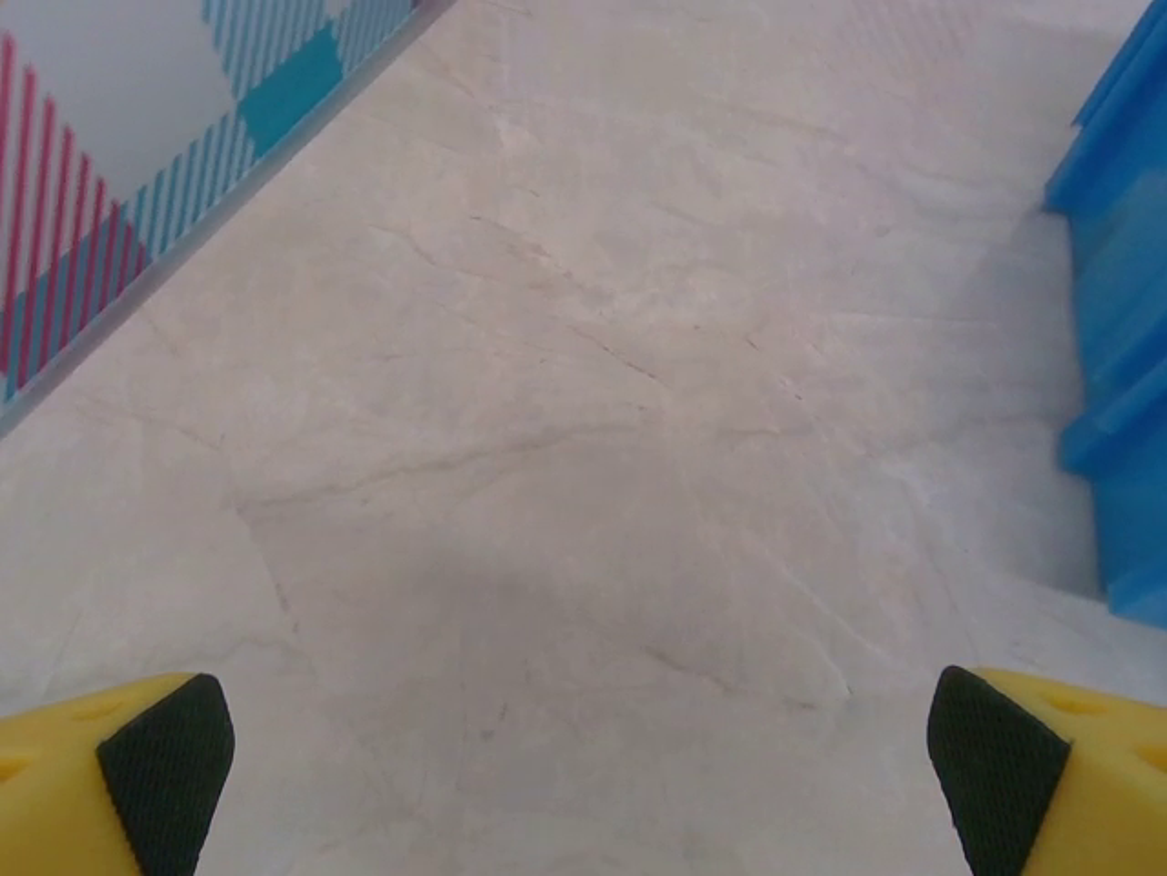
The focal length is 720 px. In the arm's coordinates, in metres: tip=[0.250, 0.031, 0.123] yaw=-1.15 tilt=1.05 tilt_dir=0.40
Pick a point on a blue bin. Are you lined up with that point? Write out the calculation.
Blue bin: pixel (1107, 187)
Going straight down, the gripper lands at: (562, 815)
Offset right in the picture: about 0.209 m
Offset up in the picture: about 0.211 m
Picture right, in the arm's axes = (cos(yaw), sin(yaw)) = (cos(-1.15), sin(-1.15)) = (0.408, -0.913)
Picture up, in the arm's axes = (-sin(yaw), cos(yaw)) = (0.913, 0.408)
Move = offset right * picture right + offset up * picture up = 0.209 * (0.408, -0.913) + 0.211 * (0.913, 0.408) = (0.278, -0.105) m
Goal = tip + move = (0.250, 0.031) + (0.278, -0.105) = (0.528, -0.074) m
Distance to move = sqrt(0.278^2 + (-0.105)^2) = 0.297 m
Lined up (within 0.02 m)? 0.297 >= 0.02, so no
